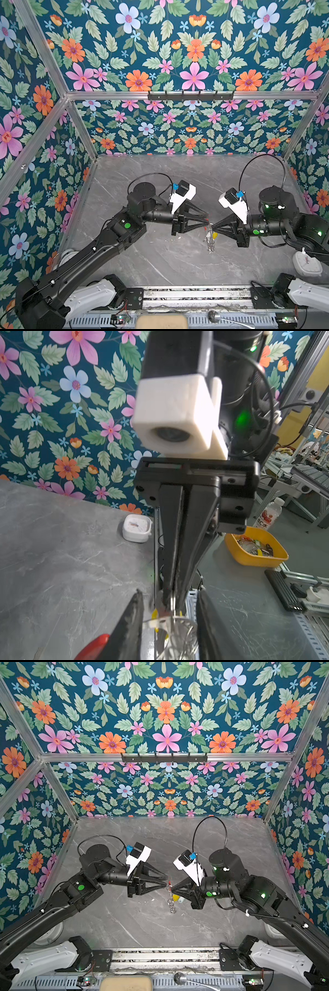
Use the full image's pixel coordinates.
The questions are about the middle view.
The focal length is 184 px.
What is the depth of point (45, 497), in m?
0.62
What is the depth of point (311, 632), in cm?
56.3
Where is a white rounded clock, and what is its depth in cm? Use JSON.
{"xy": [136, 527], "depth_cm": 60.8}
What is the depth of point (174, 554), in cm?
13.0
